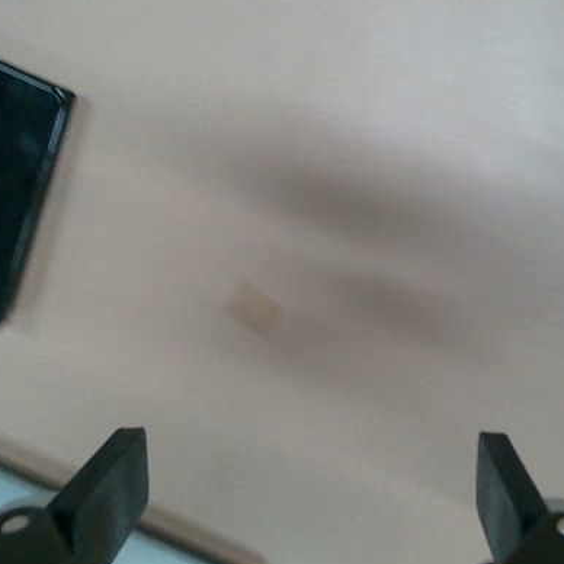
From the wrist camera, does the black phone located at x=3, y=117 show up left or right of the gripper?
Left.
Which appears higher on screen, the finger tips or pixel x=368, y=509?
The finger tips.
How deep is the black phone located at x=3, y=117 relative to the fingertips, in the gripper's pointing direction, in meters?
0.18 m.
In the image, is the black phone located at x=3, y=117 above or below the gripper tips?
Above.
